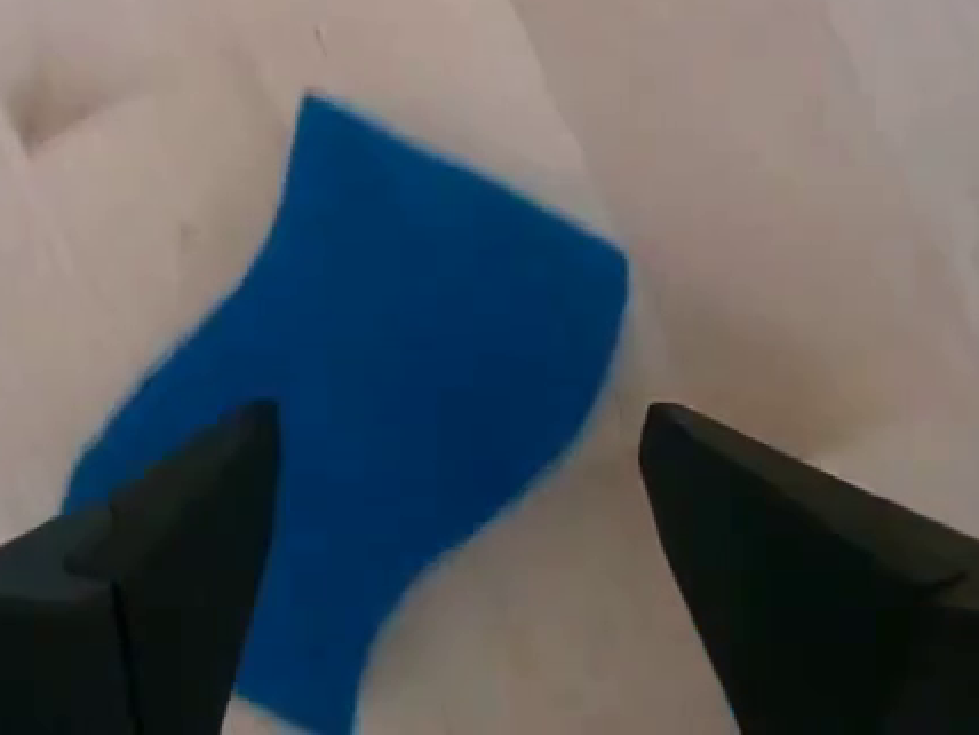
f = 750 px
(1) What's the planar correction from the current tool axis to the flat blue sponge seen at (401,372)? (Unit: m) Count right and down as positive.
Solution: (-0.010, +0.000)
